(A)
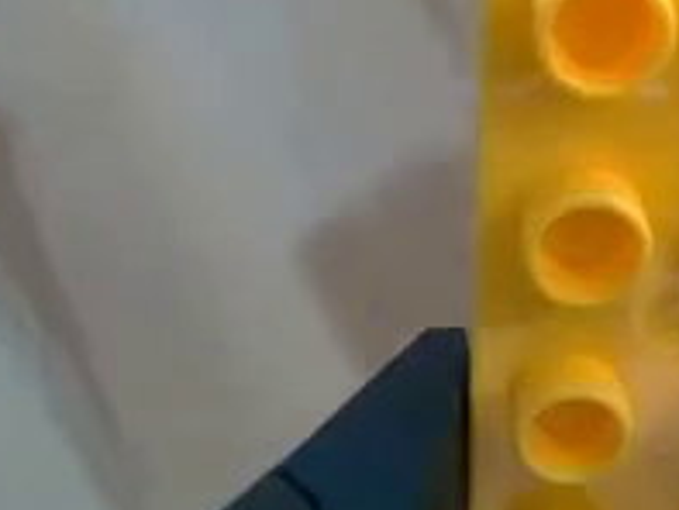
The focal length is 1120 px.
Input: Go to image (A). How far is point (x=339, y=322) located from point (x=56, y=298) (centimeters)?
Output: ~4.8 cm
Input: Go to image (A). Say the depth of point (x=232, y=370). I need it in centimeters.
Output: ~18.5 cm
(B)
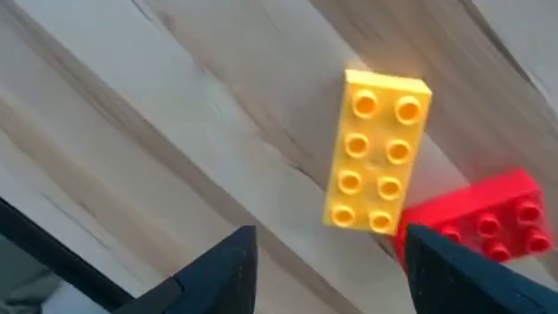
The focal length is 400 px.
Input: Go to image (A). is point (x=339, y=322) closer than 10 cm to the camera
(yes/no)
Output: no
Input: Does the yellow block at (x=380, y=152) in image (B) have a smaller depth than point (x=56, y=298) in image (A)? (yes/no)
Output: yes
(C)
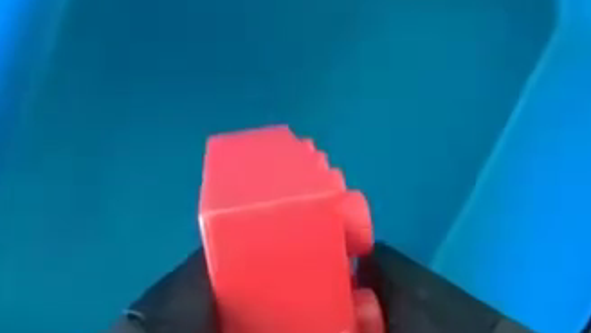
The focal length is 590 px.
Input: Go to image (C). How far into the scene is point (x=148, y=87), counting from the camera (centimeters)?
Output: ~19.5 cm
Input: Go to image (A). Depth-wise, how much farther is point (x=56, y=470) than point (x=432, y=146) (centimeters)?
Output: ~3.0 cm
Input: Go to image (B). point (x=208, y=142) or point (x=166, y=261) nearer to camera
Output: point (x=208, y=142)
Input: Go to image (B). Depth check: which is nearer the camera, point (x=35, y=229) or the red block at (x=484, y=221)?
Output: the red block at (x=484, y=221)
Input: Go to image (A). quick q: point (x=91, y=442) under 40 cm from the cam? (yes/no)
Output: yes
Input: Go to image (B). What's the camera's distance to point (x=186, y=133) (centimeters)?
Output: ~18.9 cm
